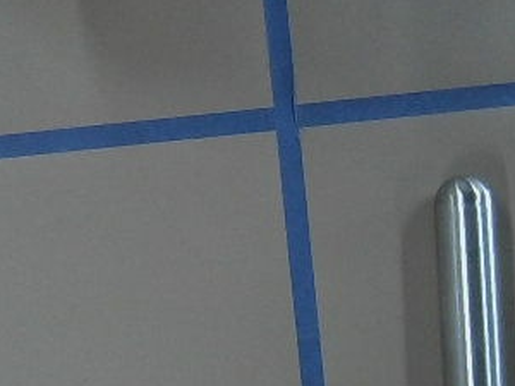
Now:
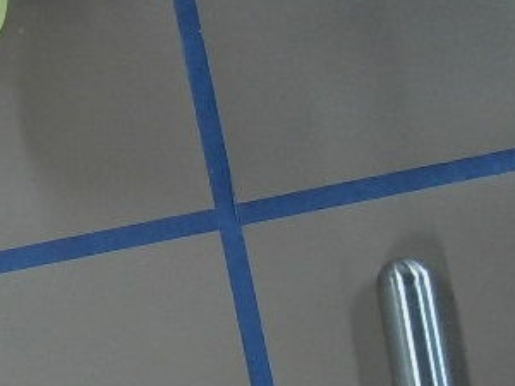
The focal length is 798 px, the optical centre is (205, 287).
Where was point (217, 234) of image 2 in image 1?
[273, 134]
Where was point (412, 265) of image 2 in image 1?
[475, 183]
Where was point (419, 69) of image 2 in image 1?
out of view
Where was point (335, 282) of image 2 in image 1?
[390, 196]
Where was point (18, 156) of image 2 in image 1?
[73, 32]
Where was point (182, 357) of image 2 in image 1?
[225, 259]
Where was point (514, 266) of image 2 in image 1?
out of view
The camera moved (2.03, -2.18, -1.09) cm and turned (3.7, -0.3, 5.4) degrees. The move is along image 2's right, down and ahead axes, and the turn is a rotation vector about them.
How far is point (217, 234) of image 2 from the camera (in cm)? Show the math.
Same point in image 1: (273, 134)
Lens distortion: small
Without the rotation = (273, 134) rotated by (-3.7, 0.3, -5.4) degrees = (264, 181)
Parallax in y = 181 - 234 = -53 px
Pixels from centre = 181 - 287 = -106 px
Depth = (focal length * move down - pixels from centre * move ahead) / parallax = (798 * (-2.18) - (-106) * (-1.09)) / (-53) = (-1739.64 - 115.54) / (-53) = -1855.18 / (-53) = 35.0 cm
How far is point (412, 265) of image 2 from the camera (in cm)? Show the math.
Same point in image 1: (475, 183)
Lens distortion: small
Without the rotation = (475, 183) rotated by (-3.7, 0.3, -5.4) degrees = (469, 210)
Parallax in x = 469 - 412 = 57 px
Pixels from centre = 469 - 205 = 264 px
Depth = (focal length * move right - pixels from centre * move ahead) / parallax = (798 * 2.03 - 264 * (-1.09)) / 57 = (1619.94 - (-287.76)) / 57 = 1907.7 / 57 = 33.5 cm
